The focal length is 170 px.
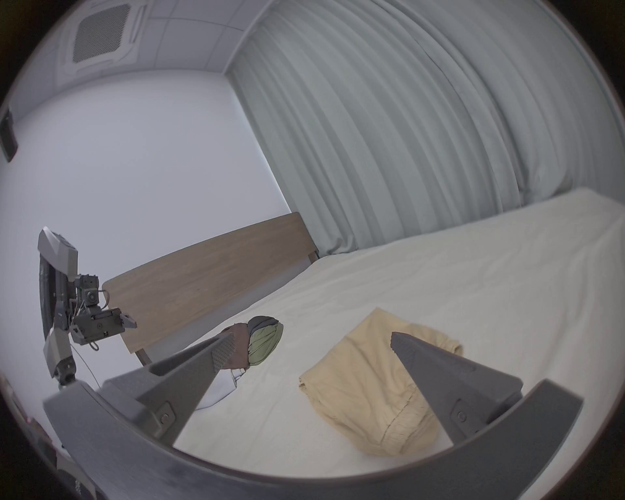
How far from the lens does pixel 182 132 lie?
3.189 ft

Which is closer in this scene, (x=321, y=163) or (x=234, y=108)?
(x=321, y=163)

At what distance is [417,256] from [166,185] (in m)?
1.506

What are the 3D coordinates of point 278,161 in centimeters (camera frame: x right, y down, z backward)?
(-28.6, -77.4, -135.3)

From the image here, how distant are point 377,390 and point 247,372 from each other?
37.4 centimetres

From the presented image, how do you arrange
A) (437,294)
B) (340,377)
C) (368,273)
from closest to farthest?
(340,377) → (437,294) → (368,273)

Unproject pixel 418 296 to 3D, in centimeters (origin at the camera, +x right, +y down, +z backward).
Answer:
(29.8, 12.7, -41.4)

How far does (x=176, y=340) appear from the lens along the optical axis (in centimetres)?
69.4

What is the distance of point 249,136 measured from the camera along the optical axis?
55.14 inches

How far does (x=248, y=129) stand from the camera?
4.606 feet

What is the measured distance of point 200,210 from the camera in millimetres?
995

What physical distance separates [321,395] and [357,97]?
1341 mm

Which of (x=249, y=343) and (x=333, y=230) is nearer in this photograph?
(x=249, y=343)

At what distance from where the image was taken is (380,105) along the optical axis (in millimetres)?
765

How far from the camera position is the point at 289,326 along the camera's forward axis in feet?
1.887

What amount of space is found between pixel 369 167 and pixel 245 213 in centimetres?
94.0

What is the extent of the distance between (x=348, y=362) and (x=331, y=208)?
1.152 m

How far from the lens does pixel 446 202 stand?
2.519 ft

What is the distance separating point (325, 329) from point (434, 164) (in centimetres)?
97.0

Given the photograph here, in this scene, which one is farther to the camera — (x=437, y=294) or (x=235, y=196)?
(x=235, y=196)

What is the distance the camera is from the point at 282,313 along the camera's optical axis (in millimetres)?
694

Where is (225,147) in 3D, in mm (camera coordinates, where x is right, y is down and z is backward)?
(-742, -882, -1212)

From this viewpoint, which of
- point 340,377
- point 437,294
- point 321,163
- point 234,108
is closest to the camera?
point 340,377
